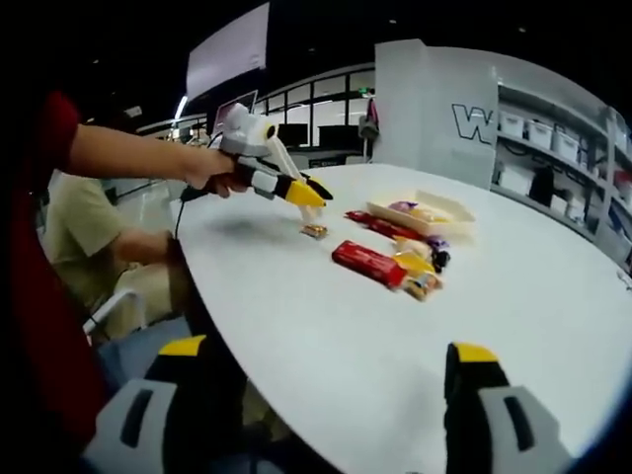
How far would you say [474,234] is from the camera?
0.316m

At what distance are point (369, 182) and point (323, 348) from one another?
1.971ft

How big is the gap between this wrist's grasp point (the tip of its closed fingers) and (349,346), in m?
0.018

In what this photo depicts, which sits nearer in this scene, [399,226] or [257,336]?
[257,336]

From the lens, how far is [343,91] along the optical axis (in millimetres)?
2938

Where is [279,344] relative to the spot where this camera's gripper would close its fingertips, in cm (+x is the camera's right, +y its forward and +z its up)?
(-4.6, 0.9, -1.4)

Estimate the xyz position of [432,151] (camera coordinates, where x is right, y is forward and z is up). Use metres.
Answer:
(1.314, 2.151, 1.217)

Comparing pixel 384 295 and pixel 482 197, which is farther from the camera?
pixel 482 197

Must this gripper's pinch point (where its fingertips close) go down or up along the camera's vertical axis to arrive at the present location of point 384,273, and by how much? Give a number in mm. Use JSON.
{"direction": "up", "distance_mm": 31}

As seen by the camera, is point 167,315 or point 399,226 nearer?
point 399,226

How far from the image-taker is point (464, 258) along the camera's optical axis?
24.4cm

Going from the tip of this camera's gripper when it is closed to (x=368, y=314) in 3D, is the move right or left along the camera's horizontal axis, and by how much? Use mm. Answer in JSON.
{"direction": "right", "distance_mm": 24}

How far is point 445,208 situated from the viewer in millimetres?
387

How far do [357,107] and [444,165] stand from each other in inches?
73.51

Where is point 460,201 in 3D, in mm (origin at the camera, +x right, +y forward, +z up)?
(403, 522, 141)

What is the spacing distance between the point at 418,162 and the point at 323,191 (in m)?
2.493

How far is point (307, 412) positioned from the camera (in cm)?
9.2

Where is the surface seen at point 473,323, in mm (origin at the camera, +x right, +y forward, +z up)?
(133, 145, -68)

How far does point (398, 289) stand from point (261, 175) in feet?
0.678

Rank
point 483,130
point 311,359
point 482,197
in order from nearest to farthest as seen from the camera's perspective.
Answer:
point 311,359, point 482,197, point 483,130

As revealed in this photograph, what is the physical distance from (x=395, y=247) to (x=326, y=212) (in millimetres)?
159

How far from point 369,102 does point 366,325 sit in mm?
2881

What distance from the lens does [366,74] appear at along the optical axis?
2.536m

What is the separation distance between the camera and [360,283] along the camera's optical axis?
20.1 cm

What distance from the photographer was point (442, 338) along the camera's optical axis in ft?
0.450

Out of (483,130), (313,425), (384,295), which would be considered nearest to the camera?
(313,425)

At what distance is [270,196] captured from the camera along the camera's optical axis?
262 mm
